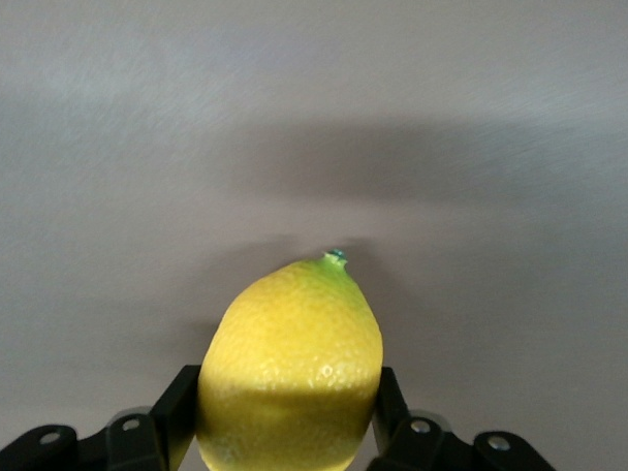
- What distance separates the surface at (x=401, y=268) from the lemon at pixel (x=290, y=375) in inches? Number only.
= 3.0
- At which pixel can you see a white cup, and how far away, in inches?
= Not in frame.
- How far is the surface at (x=284, y=432) from where the picture was taken in inches? Number only.
= 4.9
